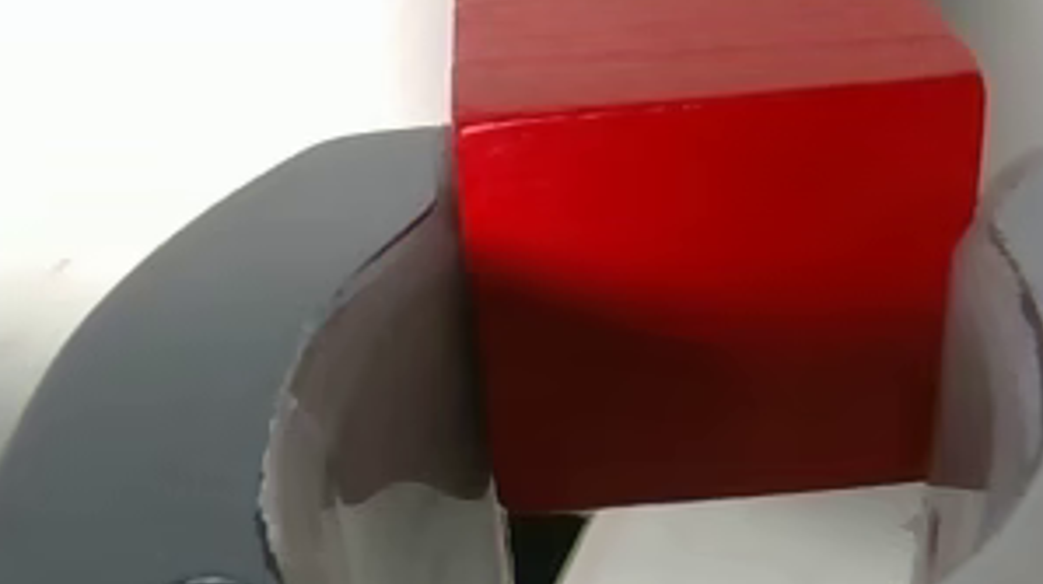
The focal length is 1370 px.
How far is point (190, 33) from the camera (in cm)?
23.6
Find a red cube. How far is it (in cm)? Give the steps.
Position in the image: (715, 208)
Edges: (459, 234), (979, 191)
Size in the image = sqrt((979 - 459)^2 + (234 - 191)^2) = 522 px
Real size ≈ 3.9 cm
Distance from the camera = focal length * real size / size in the image = 1370 * 3.9 / 522 = 10.2 cm
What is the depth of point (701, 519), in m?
0.289
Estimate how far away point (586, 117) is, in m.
0.100
